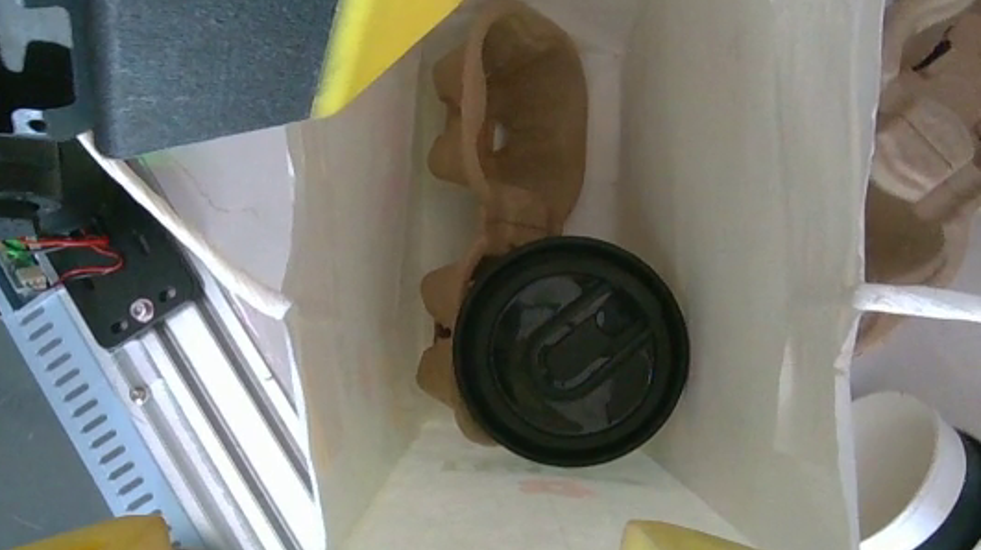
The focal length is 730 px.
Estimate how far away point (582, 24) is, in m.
0.364
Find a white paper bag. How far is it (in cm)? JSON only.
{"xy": [723, 130], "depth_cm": 22.4}
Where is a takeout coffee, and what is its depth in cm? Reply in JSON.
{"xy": [571, 351], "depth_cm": 26.8}
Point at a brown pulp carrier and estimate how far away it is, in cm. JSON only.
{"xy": [510, 111], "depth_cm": 39.3}
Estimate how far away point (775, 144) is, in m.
0.187
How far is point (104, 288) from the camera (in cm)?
42.9
